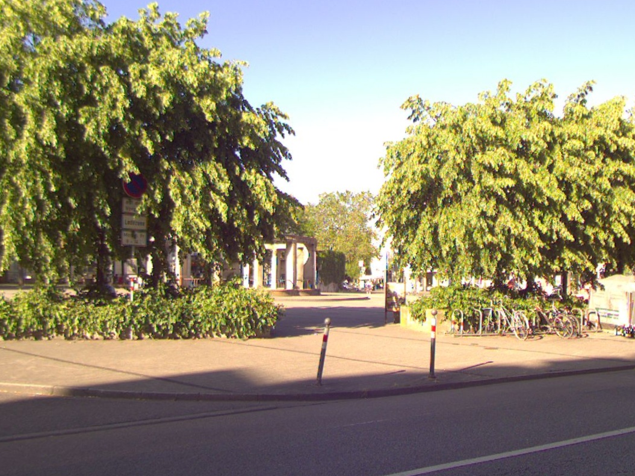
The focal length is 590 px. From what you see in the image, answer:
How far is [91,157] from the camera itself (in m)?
13.1

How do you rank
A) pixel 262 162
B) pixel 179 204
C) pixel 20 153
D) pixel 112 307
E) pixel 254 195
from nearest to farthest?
pixel 20 153
pixel 179 204
pixel 112 307
pixel 254 195
pixel 262 162

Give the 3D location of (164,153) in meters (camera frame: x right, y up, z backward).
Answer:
(-3.42, 1.81, -13.64)

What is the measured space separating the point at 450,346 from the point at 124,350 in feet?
21.6

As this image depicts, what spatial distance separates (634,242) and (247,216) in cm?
1280

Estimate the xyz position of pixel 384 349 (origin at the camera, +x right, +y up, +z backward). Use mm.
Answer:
(1409, -2225, -12154)

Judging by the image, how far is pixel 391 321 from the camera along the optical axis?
17.7 m

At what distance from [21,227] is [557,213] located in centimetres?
1369

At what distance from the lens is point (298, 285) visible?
35.3 meters

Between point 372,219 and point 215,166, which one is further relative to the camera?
point 372,219

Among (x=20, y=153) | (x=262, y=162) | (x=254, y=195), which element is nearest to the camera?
(x=20, y=153)

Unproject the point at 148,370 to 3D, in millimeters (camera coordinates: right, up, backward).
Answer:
(-2586, -1973, -9220)

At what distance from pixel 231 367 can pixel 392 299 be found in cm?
969

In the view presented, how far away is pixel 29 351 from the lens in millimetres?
11198

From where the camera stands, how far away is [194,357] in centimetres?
1062

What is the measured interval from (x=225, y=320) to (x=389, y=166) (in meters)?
6.19

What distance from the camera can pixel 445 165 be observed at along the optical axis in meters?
16.0

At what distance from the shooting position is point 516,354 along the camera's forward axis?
1141 cm

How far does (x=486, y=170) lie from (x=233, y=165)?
21.9 feet

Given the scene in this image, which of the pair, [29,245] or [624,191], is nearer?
[29,245]

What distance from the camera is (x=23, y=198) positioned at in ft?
39.5

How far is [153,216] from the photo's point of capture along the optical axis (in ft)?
46.7

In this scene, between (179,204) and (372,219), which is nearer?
(179,204)
